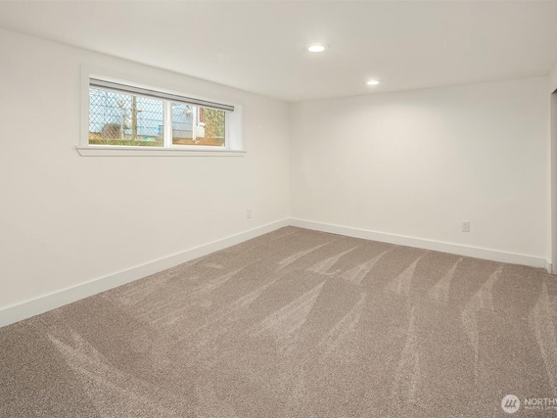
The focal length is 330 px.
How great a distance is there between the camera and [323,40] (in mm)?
2427

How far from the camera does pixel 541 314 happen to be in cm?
248

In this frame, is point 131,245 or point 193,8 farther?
point 131,245

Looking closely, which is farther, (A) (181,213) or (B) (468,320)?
(A) (181,213)

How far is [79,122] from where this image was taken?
8.79 ft

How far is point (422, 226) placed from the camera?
4.30m

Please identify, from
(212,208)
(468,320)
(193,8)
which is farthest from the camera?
(212,208)

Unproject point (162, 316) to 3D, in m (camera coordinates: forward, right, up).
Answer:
(2.47, -0.88, -0.81)

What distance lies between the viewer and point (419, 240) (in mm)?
4308

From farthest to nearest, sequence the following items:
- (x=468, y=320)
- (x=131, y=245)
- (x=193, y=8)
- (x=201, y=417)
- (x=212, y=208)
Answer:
(x=212, y=208), (x=131, y=245), (x=468, y=320), (x=193, y=8), (x=201, y=417)

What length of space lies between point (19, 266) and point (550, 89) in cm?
492

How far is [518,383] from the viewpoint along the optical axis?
5.69ft

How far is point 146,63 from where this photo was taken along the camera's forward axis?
304 centimetres

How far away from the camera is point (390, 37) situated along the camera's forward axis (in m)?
2.36

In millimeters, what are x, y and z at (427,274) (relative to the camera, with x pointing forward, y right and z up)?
(3331, 1504, -665)

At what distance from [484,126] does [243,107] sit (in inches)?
114

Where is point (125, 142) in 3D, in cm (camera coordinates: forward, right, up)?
(325, -151, 66)

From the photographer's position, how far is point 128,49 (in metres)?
2.66

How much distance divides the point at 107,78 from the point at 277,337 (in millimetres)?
2585

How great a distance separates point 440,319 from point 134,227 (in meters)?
2.76

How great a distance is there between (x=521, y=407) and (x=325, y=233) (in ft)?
11.7

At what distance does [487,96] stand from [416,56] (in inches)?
57.8

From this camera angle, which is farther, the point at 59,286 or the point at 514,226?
the point at 514,226
